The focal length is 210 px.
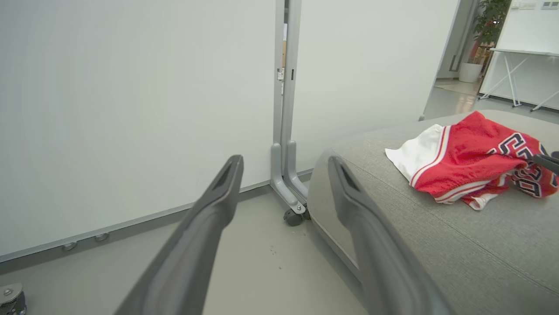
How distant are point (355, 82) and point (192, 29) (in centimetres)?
67.1

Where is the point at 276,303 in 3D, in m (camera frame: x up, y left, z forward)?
(-0.371, 0.009, 0.569)

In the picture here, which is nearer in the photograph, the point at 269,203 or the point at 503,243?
the point at 503,243

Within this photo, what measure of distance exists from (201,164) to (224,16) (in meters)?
0.457

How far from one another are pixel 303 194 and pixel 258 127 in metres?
0.323

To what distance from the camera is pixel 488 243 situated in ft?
1.040

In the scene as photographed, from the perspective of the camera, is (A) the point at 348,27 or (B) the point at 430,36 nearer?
(A) the point at 348,27

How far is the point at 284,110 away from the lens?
811 mm

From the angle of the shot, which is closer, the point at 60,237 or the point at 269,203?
the point at 60,237

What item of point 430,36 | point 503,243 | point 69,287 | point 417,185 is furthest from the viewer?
point 430,36

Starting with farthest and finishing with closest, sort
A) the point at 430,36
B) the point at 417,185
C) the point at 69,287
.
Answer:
the point at 430,36
the point at 69,287
the point at 417,185

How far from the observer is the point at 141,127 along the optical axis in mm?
596

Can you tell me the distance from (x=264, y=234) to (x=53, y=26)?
791mm

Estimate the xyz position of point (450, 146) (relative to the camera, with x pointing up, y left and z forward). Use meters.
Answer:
(0.042, -0.346, 0.421)

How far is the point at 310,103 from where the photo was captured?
854mm

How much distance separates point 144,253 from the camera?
0.683 metres

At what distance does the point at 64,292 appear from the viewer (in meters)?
0.547

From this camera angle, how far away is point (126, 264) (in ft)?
2.107

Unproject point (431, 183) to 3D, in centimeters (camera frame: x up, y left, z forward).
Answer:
(-3.1, -27.8, 38.5)

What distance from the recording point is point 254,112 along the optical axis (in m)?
0.756

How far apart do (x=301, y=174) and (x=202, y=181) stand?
45.3 centimetres

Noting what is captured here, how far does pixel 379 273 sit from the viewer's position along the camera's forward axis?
0.071 meters

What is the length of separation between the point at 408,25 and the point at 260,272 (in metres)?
1.196
